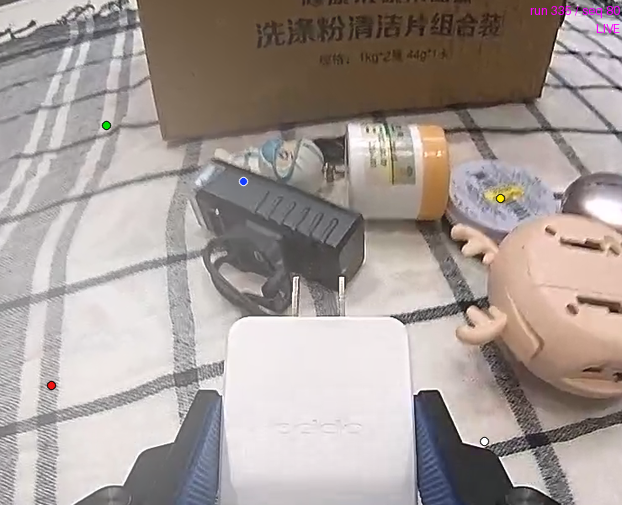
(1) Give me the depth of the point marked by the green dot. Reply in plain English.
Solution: Estimated at 0.282m.
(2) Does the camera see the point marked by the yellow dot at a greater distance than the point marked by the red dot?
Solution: yes
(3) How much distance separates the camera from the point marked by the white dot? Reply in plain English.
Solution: Roughly 0.147m from the viewpoint.
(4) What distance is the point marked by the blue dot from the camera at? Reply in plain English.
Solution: About 0.195m.
